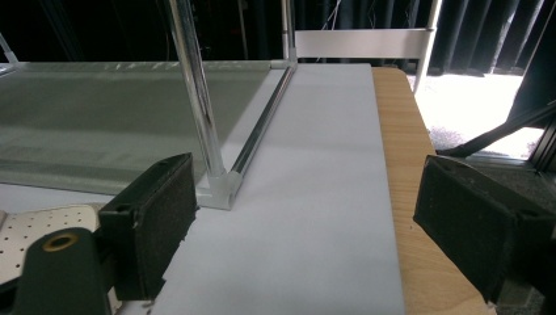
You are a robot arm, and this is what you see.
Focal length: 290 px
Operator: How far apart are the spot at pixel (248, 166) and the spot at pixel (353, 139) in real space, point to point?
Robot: 9.2 cm.
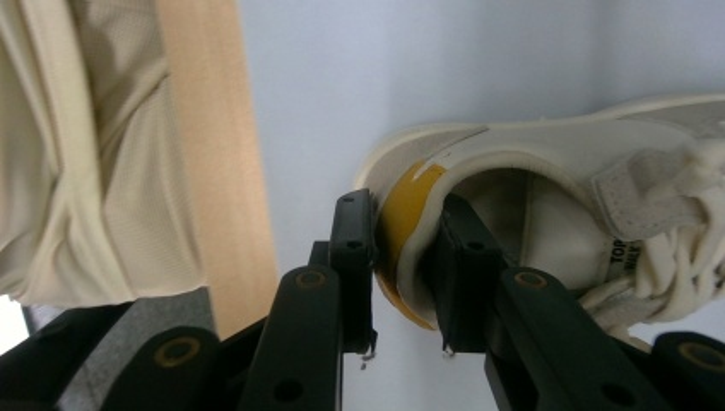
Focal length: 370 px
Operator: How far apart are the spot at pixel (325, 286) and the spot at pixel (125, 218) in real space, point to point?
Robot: 22.6 cm.
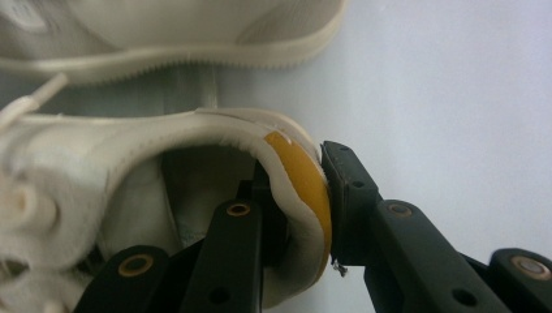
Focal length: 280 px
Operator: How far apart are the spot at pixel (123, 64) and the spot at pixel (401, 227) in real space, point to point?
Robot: 13.4 cm.
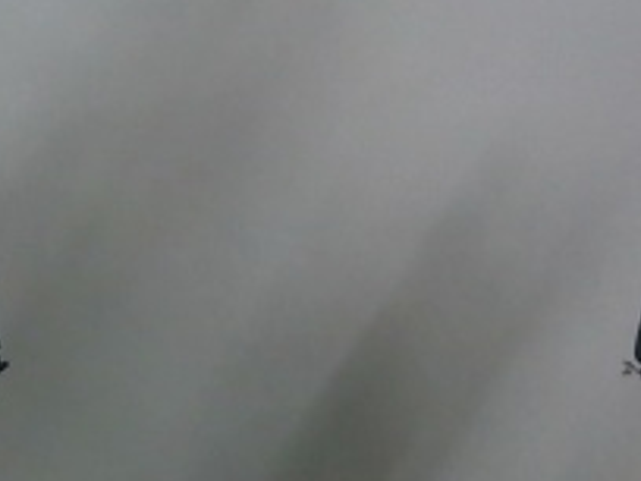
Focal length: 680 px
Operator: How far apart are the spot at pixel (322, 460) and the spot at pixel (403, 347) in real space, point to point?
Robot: 3.0 cm.
